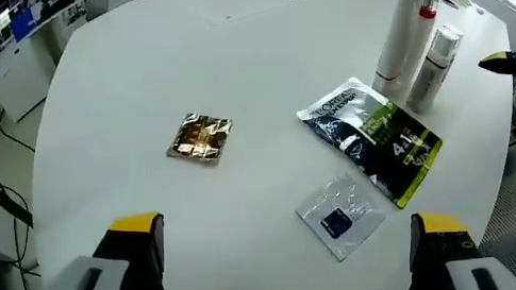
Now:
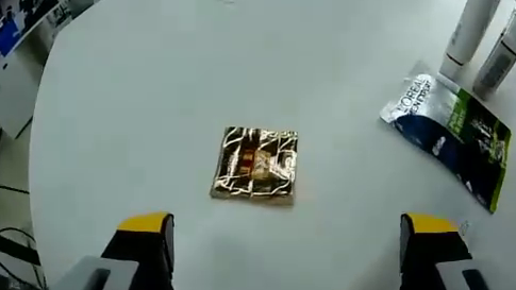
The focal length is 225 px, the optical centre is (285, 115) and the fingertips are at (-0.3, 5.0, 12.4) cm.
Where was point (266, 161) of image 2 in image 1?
[206, 136]
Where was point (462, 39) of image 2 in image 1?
[386, 56]
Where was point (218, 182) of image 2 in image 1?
[173, 146]
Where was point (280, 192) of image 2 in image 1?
[210, 156]
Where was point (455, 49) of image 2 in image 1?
[382, 66]
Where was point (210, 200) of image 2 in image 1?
[165, 157]
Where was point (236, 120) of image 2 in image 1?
[196, 108]
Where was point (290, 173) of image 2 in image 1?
[220, 145]
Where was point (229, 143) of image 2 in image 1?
[186, 123]
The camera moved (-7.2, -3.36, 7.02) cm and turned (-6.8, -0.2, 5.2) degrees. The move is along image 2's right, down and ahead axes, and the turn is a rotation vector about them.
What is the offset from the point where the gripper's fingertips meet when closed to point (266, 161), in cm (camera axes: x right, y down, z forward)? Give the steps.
Match in image 1: (206, 136)
Lens distortion: too large to triangulate
Depth by eye ≈ 17.7 cm
Right of the camera = (x - centre x) · depth / focal length = (266 - 285) · 17.7 / 225 = -1.5 cm
Down from the camera = (y - centre y) · depth / focal length = (161 - 115) · 17.7 / 225 = 3.6 cm
Offset = (right, down, depth) - fingertips = (-1.5, 3.6, 17.7) - (-0.3, 5.0, 12.4) = (-1.2, -1.4, 5.3) cm
Between the fingers? no
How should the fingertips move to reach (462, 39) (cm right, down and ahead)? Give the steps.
Match in image 1: (386, 56)
Lens distortion: too large to triangulate
Depth by eye ≈ 17.8 cm
Right of the camera ≈ 19.2 cm
Down from the camera ≈ -8.3 cm
Offset = (right, down, depth) - fingertips = (19.2, -8.3, 17.8) - (-0.3, 5.0, 12.4) = (19.5, -13.3, 5.4) cm
Between the fingers? no
